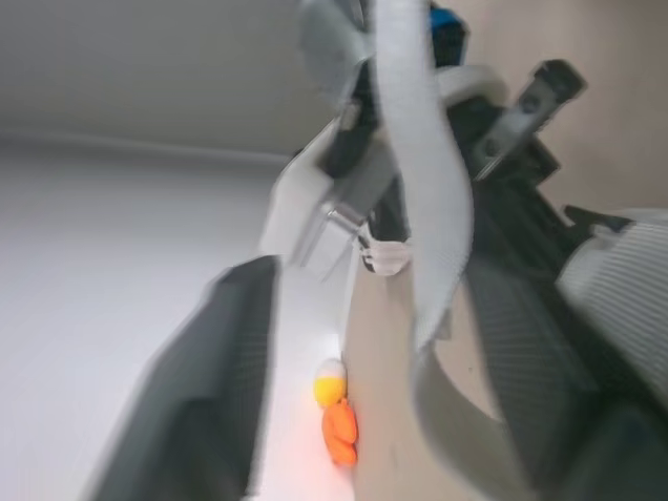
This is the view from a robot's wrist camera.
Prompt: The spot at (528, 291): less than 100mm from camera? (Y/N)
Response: Y

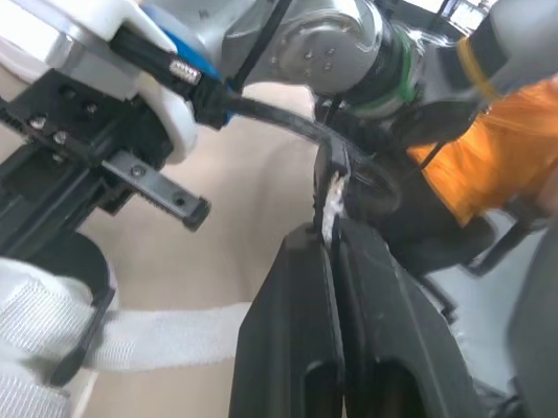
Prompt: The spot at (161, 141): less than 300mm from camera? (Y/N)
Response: Y

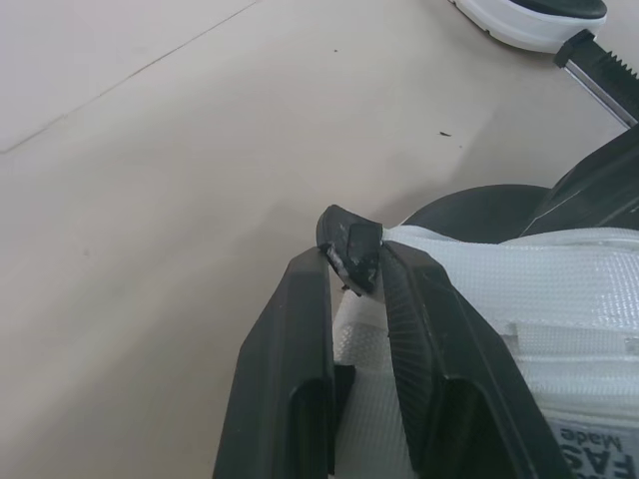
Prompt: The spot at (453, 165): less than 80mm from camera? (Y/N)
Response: N

